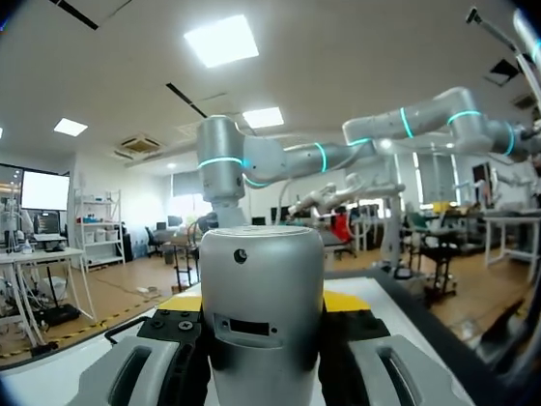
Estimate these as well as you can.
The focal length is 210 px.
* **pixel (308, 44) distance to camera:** 161cm.
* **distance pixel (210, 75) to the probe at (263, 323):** 258cm.
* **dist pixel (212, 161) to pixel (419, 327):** 53cm.
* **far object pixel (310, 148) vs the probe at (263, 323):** Pixel (310, 148).
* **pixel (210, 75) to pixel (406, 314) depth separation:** 169cm.
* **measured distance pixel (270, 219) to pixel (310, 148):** 428cm.
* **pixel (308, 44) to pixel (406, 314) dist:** 227cm.
